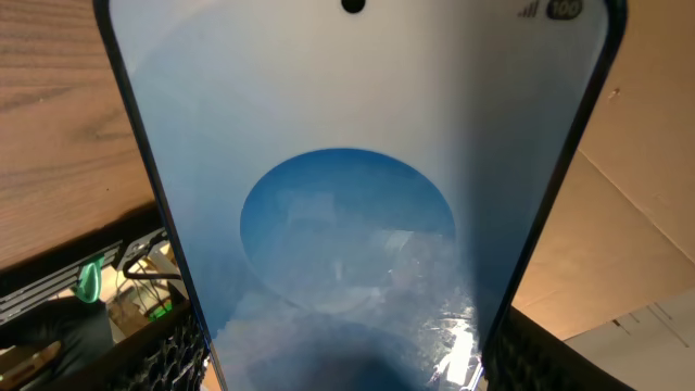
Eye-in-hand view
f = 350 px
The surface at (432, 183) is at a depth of 68mm.
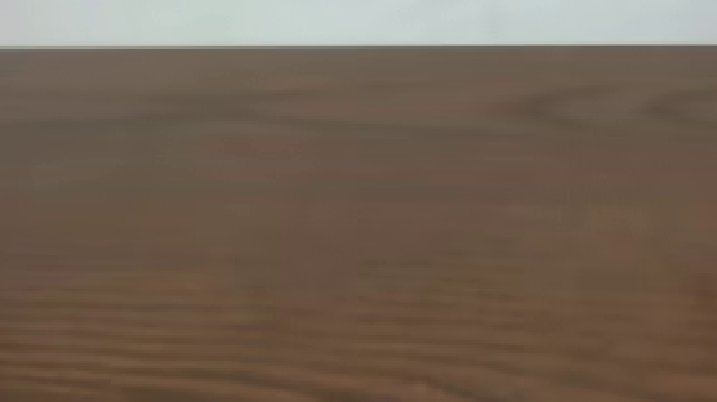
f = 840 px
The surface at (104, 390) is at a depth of 362mm.
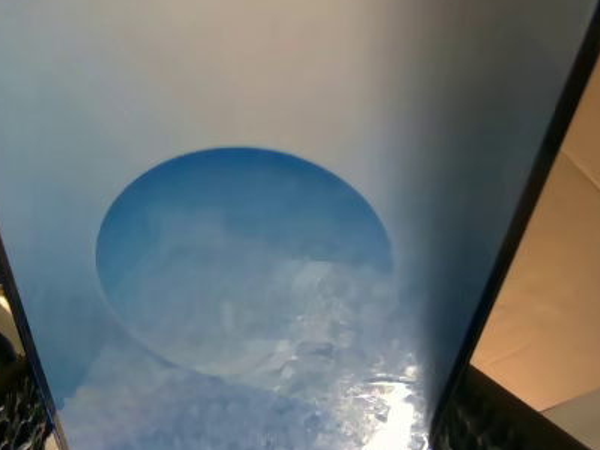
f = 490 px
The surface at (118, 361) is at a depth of 79mm.
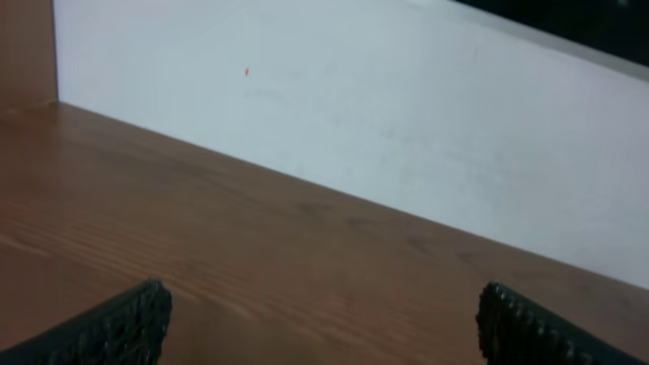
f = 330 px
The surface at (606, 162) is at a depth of 590mm.
